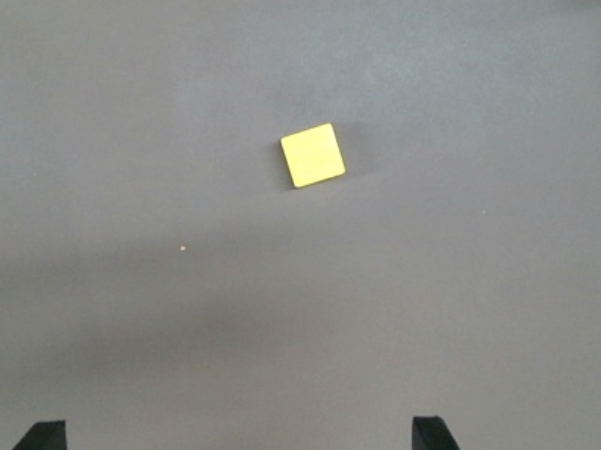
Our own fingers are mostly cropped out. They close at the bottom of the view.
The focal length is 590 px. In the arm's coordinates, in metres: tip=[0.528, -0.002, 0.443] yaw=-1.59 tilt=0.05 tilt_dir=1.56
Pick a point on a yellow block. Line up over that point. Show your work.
Yellow block: pixel (314, 156)
Where the gripper would land: (288, 223)
Error right in the picture ~ 0.027 m
Error up in the picture ~ 0.069 m
Picture right, in the arm's axes = (cos(yaw), sin(yaw)) = (cos(-1.59), sin(-1.59)) = (-0.019, -1.000)
Picture up, in the arm's axes = (-sin(yaw), cos(yaw)) = (1.000, -0.019)
Move = error right * picture right + error up * picture up = 0.027 * (-0.019, -1.000) + 0.069 * (1.000, -0.019) = (0.068, -0.028) m
New position = tip + move = (0.528, -0.002) + (0.068, -0.028) = (0.596, -0.030) m
Length of the move = sqrt(0.068**2 + (-0.028)**2) = 0.074 m
Already lined up (within 0.02 m)? 0.074 >= 0.02, so no
